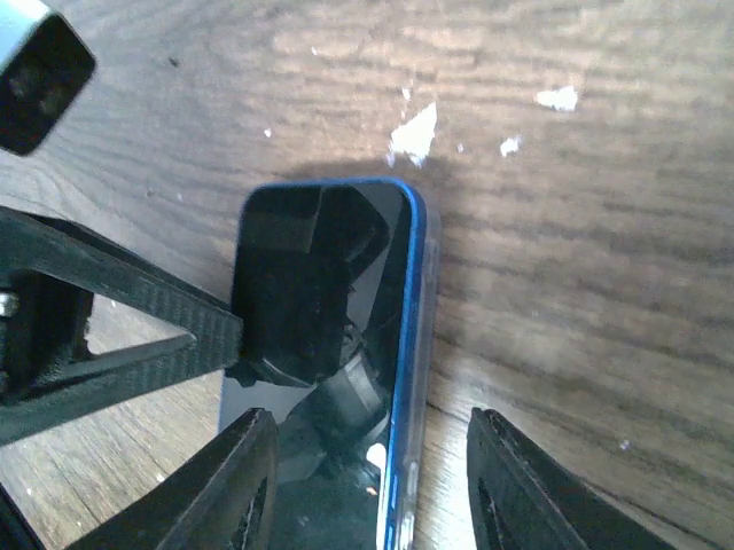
Is the phone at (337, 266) to the gripper's left or to its right?
(A) right
(B) left

(B) left

Would a 2.5 centimeters advance of the TCP along its approach vector fall short of the phone?
(A) No
(B) Yes

(B) Yes

What is the vertical displacement of the phone from the gripper axis in the gripper's own frame?

1.8 centimeters up

